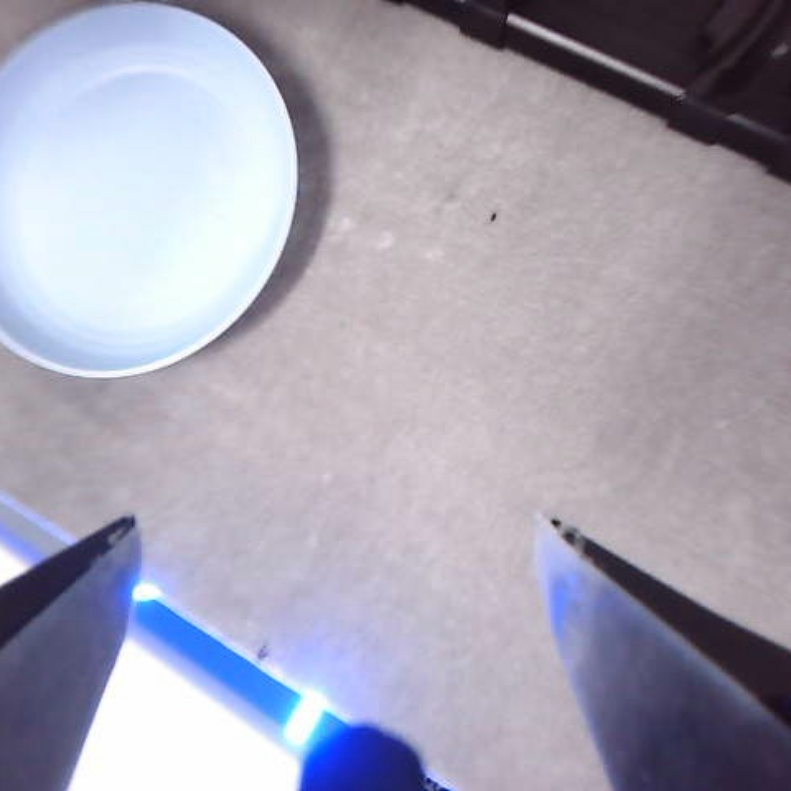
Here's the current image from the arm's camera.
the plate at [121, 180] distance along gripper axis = 31.1 cm
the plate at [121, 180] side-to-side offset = 12.7 cm to the left
